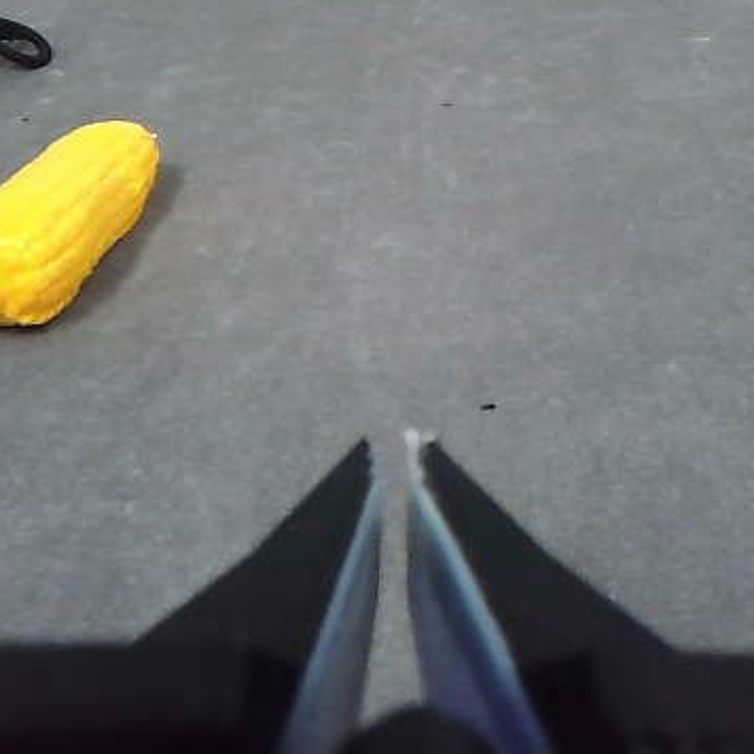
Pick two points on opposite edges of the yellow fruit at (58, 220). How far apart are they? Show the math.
Actual size ≈ 4.4 cm
Endpoints: (13, 175), (99, 261)
Size in the image = √((99 - 13)² + (261 - 175)²) = 122 px
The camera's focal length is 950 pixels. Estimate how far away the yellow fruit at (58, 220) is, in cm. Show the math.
Depth = focal length × actual size / size in the image = 950 × 4.4 / 122 = 34.3 cm
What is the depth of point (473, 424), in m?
0.303
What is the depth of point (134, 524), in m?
0.272
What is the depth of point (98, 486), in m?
0.285
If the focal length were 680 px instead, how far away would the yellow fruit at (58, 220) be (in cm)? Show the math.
Depth = focal length × actual size / size in the image = 680 × 4.4 / 122 = 24.5 cm
